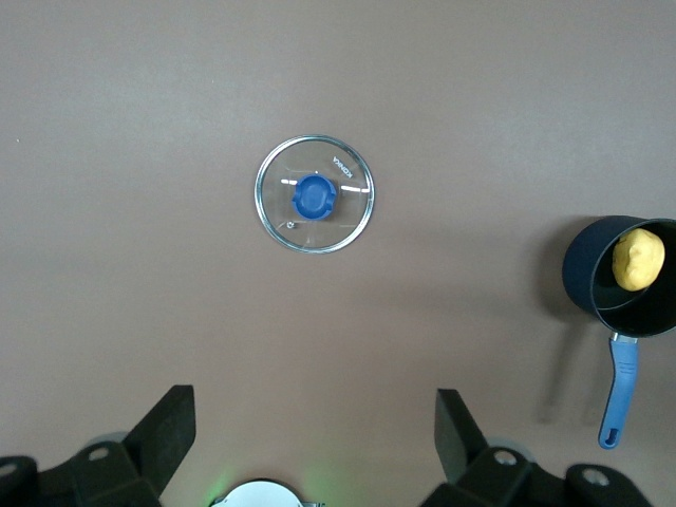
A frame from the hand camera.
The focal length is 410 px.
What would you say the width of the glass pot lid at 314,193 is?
173 millimetres
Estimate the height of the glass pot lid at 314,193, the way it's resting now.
61 millimetres
